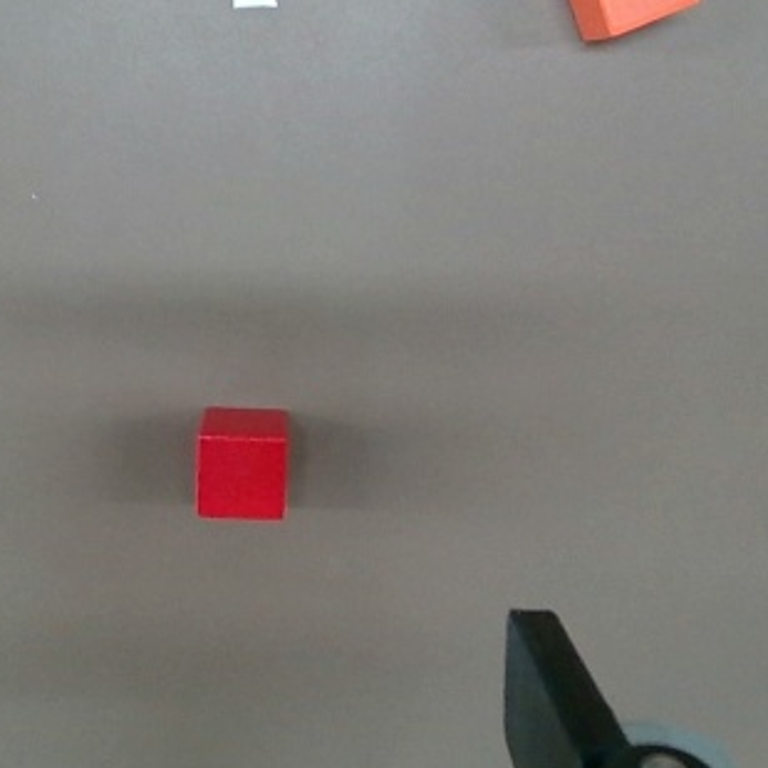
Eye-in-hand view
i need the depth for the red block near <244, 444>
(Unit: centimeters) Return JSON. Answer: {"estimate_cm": 52.3}
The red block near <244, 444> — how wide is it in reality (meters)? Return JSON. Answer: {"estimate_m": 0.049}
